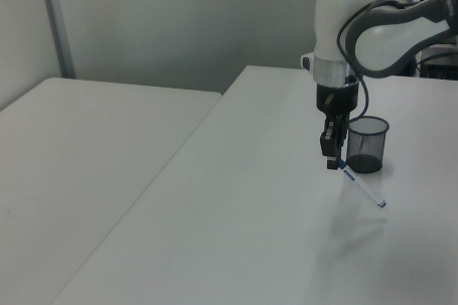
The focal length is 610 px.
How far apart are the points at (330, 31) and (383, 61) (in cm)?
13.5
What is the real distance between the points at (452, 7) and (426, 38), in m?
0.053
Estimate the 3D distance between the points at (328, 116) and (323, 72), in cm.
8.3
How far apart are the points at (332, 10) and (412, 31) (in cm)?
15.6
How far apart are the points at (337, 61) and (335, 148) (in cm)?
16.2
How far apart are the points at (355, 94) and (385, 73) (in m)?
0.151
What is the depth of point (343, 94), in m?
1.076
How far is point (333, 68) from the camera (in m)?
1.045
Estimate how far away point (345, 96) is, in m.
1.079
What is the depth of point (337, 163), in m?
1.181
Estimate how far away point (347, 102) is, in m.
1.087
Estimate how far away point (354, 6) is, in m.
0.985
